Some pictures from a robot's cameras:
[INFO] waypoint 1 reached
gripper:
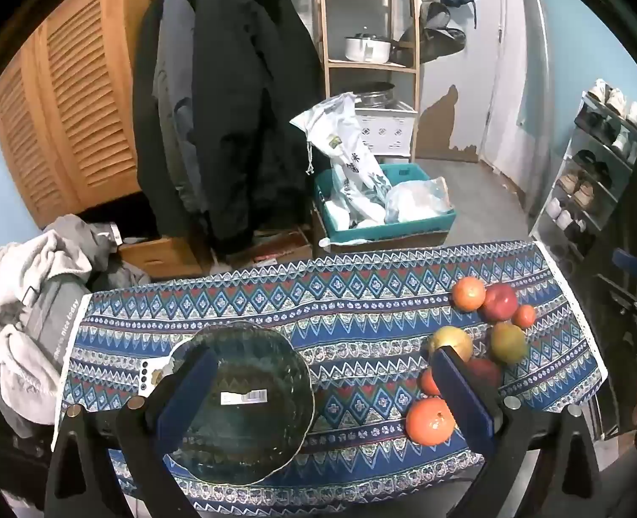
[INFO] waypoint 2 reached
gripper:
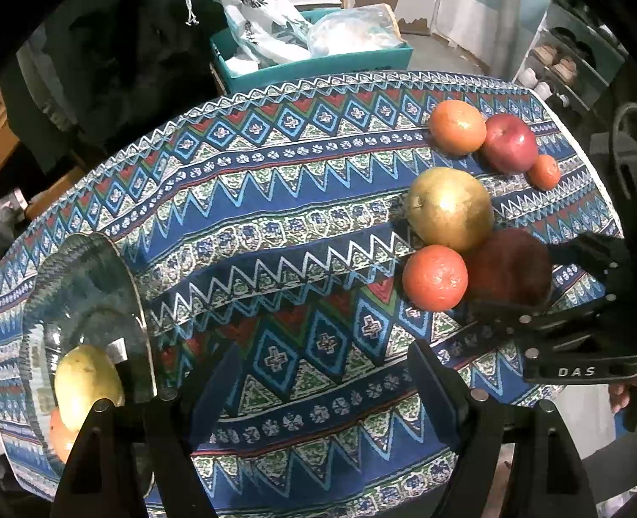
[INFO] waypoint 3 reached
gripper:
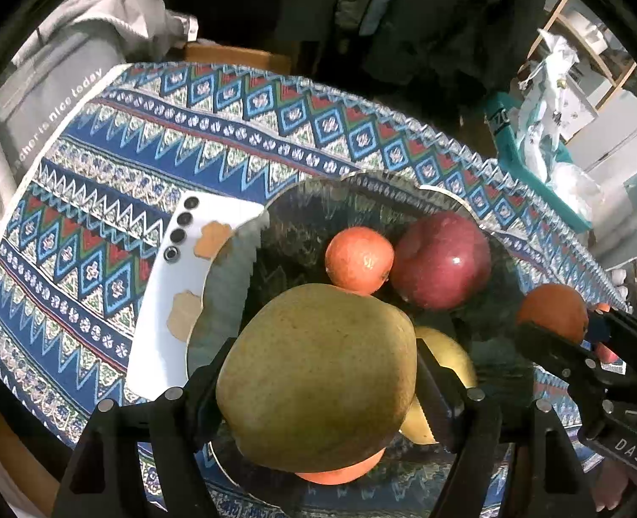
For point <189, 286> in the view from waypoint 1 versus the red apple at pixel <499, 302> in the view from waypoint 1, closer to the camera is the red apple at pixel <499, 302> in the view from waypoint 1.
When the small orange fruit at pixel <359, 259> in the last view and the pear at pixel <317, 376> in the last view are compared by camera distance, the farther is the small orange fruit.
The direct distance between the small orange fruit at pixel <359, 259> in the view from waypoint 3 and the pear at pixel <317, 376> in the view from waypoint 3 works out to 10 cm.
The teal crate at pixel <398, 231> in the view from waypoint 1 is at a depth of 61 cm.
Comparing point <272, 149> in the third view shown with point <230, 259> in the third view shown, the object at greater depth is point <272, 149> in the third view shown.
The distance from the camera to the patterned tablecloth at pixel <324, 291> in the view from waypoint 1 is 43 cm.
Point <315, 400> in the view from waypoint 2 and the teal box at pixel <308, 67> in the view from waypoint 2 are 44 cm apart.
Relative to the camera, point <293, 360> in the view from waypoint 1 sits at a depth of 33 cm.
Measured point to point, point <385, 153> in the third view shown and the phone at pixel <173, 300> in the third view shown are 22 cm apart.
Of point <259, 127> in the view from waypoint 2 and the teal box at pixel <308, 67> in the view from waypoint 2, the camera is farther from the teal box at pixel <308, 67> in the view from waypoint 2.
